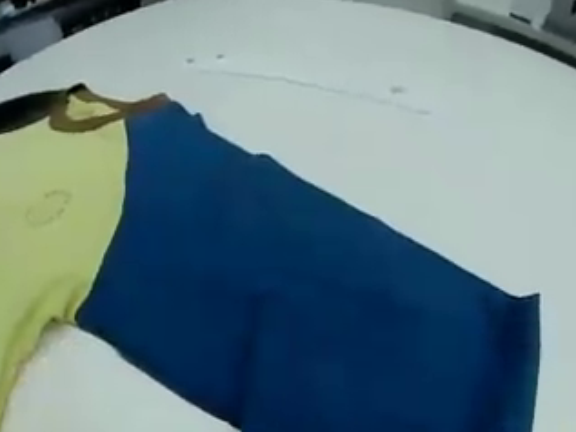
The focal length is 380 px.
[request] How far does the surface at (478, 109) lie from the point of view of this shot (centimetres)?
[reply] 34.0
[request] Can you see a brown collar? (yes/no)
[reply] Yes
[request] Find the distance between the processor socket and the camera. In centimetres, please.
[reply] Not in frame
[request] Measure the surface at (317, 353) to the surface at (424, 262), straight line. In centimetres, please.
[reply] 7.5
